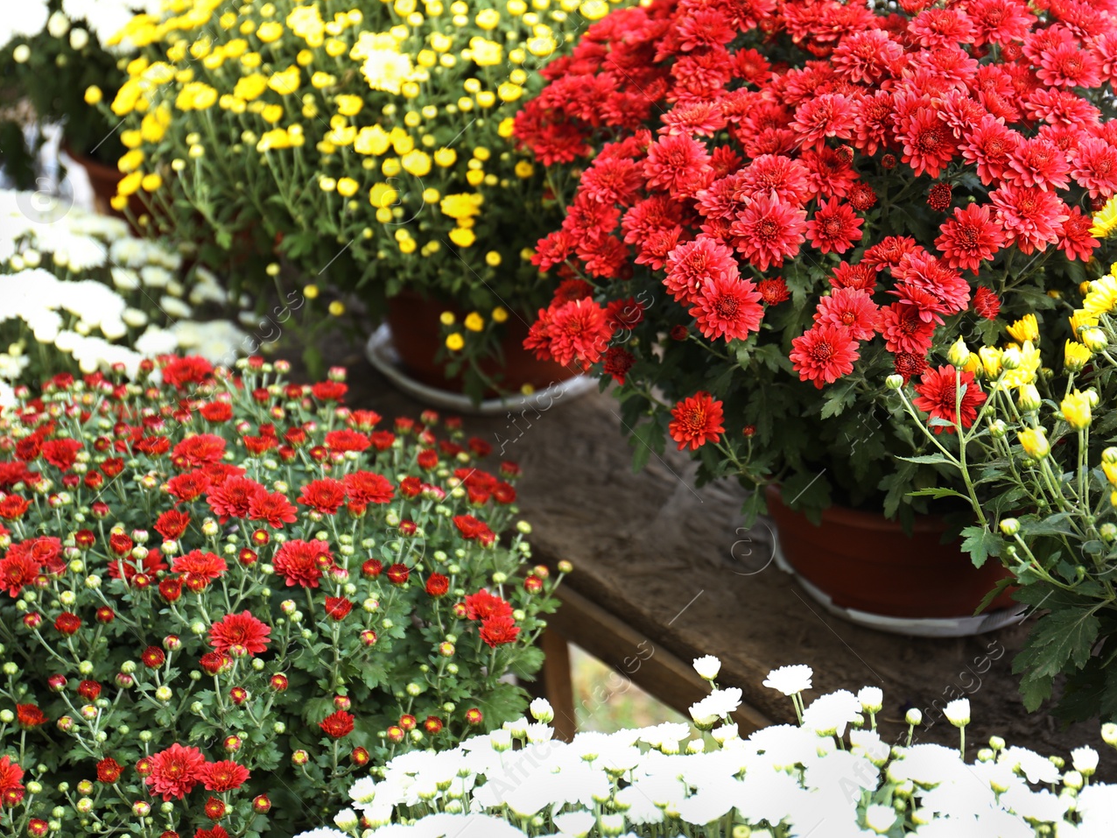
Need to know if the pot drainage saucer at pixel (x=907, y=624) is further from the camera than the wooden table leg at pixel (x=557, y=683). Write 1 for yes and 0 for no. 0
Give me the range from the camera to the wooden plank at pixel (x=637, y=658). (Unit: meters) 1.3 m
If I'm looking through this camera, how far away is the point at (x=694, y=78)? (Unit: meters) 1.2 m
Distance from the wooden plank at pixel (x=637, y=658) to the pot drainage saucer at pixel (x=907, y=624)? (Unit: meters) 0.2 m
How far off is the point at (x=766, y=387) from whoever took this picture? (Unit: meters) 1.1 m
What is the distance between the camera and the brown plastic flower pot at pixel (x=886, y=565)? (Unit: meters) 1.2 m
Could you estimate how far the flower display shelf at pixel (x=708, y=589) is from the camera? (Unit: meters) 1.3 m
